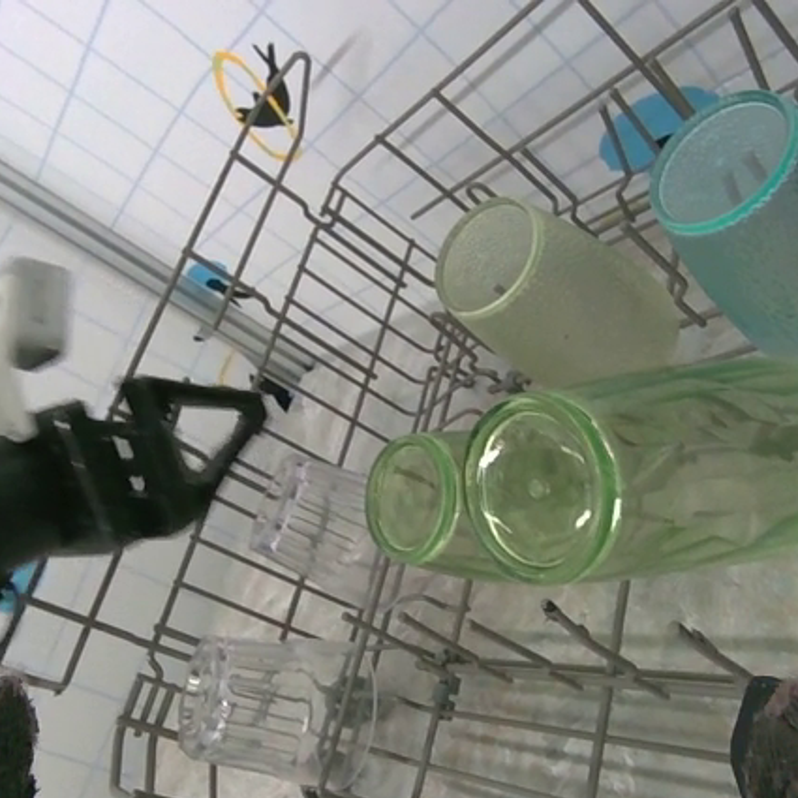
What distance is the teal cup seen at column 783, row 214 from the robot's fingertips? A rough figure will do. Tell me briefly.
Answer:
Distance is 236 millimeters.
